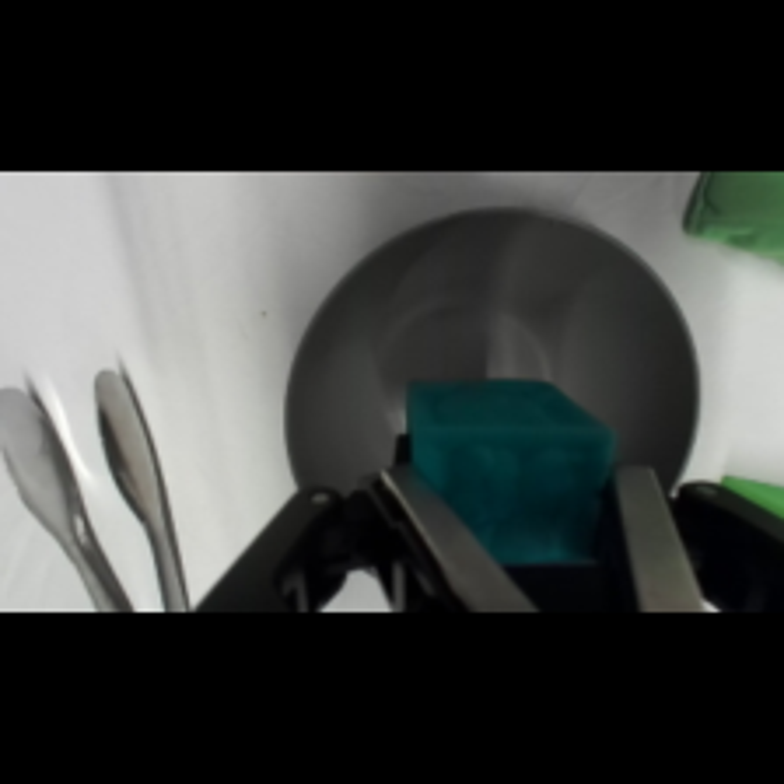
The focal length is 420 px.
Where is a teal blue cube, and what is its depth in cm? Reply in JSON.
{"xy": [523, 467], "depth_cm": 11.1}
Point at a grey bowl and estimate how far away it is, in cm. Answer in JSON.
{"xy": [488, 292], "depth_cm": 22.2}
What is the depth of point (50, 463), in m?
0.236
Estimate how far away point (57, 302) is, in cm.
22.4
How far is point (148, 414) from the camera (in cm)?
23.9
